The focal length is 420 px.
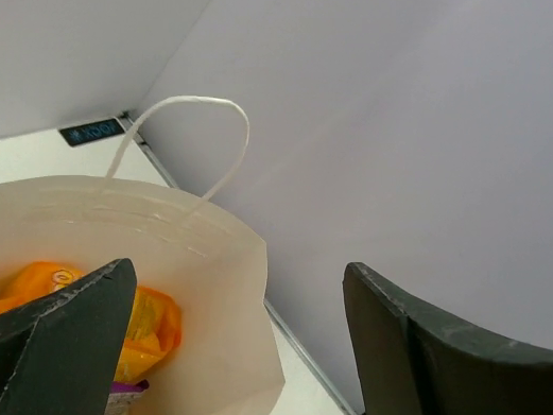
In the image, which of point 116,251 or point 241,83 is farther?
point 241,83

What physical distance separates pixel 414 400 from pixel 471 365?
0.03 m

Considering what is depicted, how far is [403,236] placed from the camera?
584 mm

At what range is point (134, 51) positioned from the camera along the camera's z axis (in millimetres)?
575

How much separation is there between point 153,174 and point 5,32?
300mm

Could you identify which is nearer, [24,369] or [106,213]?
[24,369]

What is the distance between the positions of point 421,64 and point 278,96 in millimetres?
192

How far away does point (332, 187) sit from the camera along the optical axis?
1.989 feet

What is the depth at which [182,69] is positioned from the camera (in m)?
0.65

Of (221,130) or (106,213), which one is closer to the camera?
(106,213)

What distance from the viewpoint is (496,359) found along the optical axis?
62mm

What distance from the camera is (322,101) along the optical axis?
574 mm

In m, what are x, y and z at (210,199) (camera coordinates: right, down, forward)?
(-0.113, -0.014, 0.711)

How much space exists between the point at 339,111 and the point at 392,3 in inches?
5.47

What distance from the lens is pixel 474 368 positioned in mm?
63

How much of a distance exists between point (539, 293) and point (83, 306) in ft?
1.89

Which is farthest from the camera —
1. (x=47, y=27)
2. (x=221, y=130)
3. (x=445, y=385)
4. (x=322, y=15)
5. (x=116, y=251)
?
(x=221, y=130)

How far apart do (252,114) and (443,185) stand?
284 mm

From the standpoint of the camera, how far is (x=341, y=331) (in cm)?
68.3

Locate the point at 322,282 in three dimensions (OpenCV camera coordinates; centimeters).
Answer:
(7.2, 12.1, 66.7)

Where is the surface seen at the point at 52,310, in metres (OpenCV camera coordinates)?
(-0.052, 0.024, 0.092)

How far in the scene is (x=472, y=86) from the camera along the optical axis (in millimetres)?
490

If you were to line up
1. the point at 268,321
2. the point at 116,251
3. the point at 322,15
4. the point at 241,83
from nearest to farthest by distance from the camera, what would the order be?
the point at 268,321 → the point at 116,251 → the point at 322,15 → the point at 241,83
